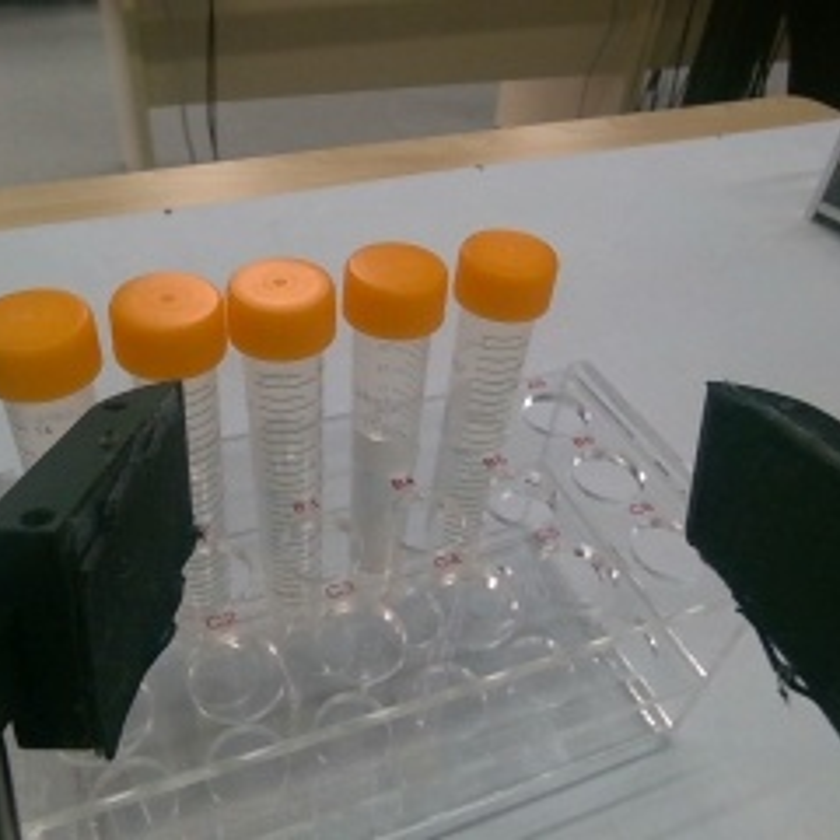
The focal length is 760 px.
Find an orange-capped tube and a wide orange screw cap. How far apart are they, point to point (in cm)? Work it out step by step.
Orange-capped tube: at (278, 299), depth ≈ 13.9 cm
Wide orange screw cap: at (166, 309), depth ≈ 13.5 cm
Offset across the image ≈ 2.0 cm
Depth offset = 13.9 - 13.5 = 0.4 cm
Straight-line distance = √(offset across the image² + depth offset²) = √(2.0² + 0.4²) = 2.0 cm
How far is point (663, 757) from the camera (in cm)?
20.4
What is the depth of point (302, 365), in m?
0.146
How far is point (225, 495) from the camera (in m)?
0.171
